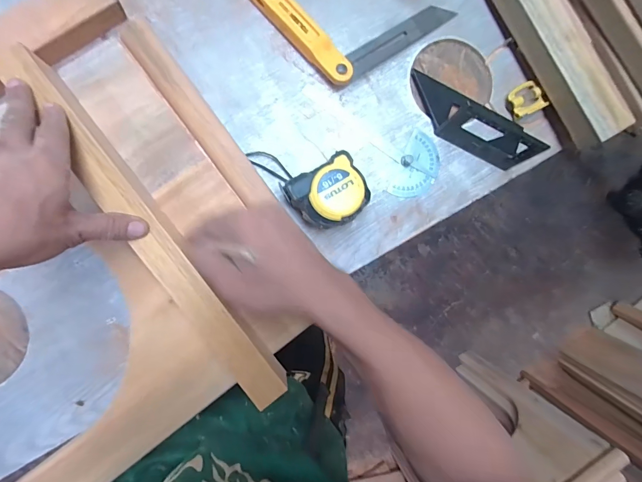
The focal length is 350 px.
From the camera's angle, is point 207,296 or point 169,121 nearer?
point 207,296

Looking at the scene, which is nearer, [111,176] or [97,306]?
[111,176]

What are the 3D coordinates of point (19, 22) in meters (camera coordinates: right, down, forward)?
(-0.309, -0.224, 0.357)

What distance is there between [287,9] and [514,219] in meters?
1.312

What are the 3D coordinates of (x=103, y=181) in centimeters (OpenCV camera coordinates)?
(-19.7, -5.4, 31.6)

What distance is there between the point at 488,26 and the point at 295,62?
264 millimetres

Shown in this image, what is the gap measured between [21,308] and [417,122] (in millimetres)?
506

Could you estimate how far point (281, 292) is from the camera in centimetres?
26.4

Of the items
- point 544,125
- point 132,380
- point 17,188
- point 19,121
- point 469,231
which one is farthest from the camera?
point 469,231

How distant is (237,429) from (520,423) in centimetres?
92.2

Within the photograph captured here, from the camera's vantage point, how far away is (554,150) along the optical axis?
0.468 metres

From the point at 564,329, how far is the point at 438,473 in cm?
139.7

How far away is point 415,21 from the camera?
44.4 cm

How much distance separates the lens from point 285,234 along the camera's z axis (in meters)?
0.274

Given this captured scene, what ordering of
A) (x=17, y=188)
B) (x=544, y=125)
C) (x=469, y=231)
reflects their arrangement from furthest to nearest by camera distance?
(x=469, y=231) → (x=544, y=125) → (x=17, y=188)

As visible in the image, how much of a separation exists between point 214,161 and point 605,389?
145.7 centimetres

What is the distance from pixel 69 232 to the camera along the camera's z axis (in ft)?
0.874

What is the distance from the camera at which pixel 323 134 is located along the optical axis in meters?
0.430

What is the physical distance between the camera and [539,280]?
4.665 ft

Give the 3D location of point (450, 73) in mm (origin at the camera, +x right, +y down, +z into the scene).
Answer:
(171, -222, 462)

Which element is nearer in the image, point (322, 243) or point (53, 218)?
point (53, 218)

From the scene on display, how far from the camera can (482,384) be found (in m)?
1.200

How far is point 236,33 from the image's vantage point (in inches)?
16.66
